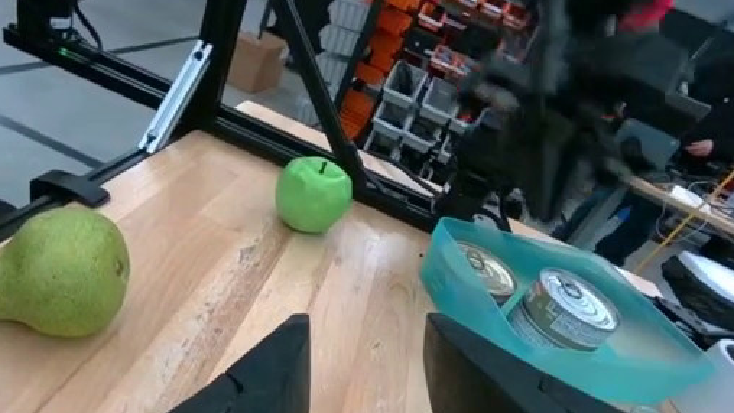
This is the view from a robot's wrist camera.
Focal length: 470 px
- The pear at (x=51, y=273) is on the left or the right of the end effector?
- Left.
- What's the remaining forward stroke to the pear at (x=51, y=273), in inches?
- 5.7 in.
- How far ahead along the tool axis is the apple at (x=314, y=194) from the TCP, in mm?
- 364 mm.
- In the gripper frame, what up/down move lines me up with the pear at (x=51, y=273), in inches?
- 1.8 in down.
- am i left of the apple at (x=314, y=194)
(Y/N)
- N.
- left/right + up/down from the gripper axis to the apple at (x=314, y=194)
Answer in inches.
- 0.7 in left / 2.1 in down.
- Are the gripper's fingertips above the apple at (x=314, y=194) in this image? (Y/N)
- N.
